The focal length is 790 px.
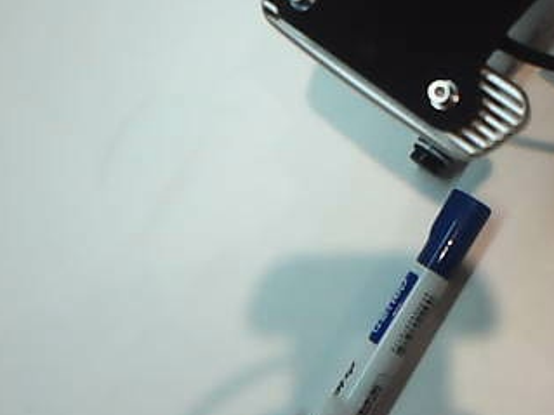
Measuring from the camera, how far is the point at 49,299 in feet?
1.112

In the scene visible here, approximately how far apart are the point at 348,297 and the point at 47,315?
0.122 m

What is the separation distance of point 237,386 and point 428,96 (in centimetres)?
16.9

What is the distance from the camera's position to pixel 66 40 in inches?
14.04

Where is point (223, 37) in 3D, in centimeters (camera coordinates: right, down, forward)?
(-2.3, -7.2, 33.7)

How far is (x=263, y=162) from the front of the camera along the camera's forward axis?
32.3 cm

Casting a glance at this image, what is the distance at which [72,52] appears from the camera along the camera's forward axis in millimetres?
355

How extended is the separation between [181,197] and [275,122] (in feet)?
0.159

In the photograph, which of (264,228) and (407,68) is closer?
(407,68)

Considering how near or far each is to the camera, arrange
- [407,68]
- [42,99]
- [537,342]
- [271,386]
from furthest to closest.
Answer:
[42,99] > [271,386] > [537,342] > [407,68]

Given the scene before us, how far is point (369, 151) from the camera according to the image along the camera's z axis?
1.021 feet

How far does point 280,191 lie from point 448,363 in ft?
0.306

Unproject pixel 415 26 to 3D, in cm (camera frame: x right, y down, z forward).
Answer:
(3.3, -4.3, 18.2)

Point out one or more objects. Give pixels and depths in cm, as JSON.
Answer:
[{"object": "blue marker", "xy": [405, 318], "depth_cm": 28.5}]

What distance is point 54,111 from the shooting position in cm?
35.2

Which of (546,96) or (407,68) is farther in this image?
(546,96)

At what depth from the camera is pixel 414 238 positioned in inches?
11.85

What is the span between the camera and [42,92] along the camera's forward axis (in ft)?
1.167
